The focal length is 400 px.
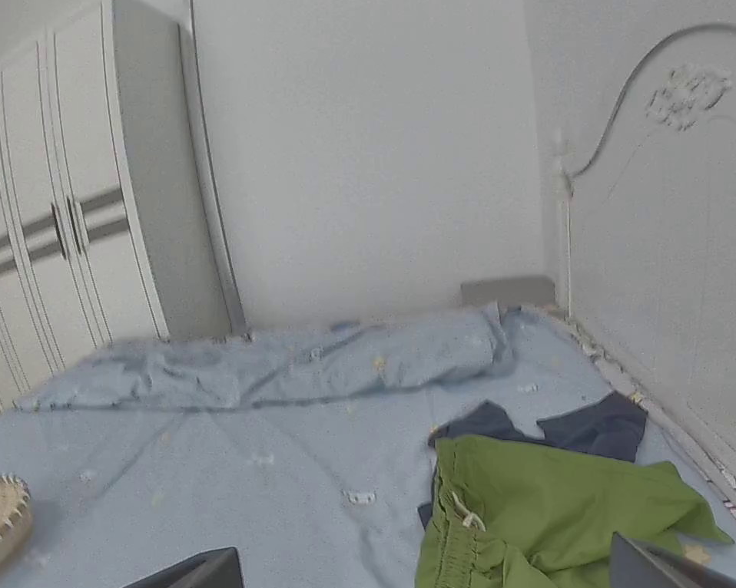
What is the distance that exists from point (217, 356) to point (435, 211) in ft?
3.747

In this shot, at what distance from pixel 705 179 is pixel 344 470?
72.4 centimetres

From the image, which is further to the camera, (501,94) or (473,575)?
(501,94)

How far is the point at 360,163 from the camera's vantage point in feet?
5.962

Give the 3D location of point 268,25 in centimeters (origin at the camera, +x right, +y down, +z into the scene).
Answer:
(-48.9, -127.9, 173.1)

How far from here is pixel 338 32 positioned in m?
1.697

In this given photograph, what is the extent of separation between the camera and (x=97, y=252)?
1.534 m

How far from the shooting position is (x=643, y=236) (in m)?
0.674

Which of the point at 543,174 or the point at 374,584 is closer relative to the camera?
the point at 374,584

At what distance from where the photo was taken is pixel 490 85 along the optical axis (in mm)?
1640

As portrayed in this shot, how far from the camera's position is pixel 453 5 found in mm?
1578

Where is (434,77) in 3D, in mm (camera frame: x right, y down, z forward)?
(274, -973, 1676)

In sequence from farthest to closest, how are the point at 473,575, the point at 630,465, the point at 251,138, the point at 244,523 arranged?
the point at 251,138, the point at 244,523, the point at 630,465, the point at 473,575

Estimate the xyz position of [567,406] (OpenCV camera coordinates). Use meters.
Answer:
(0.379, 0.208, 0.678)

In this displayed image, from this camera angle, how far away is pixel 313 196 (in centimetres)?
188.2

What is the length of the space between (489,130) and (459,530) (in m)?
1.719

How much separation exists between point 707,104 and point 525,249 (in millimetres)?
1379

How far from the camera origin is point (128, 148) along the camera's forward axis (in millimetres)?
1436

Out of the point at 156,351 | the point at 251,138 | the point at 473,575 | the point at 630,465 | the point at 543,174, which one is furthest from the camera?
the point at 251,138

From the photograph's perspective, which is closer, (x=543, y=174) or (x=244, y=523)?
(x=244, y=523)

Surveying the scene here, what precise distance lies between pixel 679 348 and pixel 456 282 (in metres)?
1.312

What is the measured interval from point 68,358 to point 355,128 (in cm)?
173.5

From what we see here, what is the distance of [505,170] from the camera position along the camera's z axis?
1.716 metres
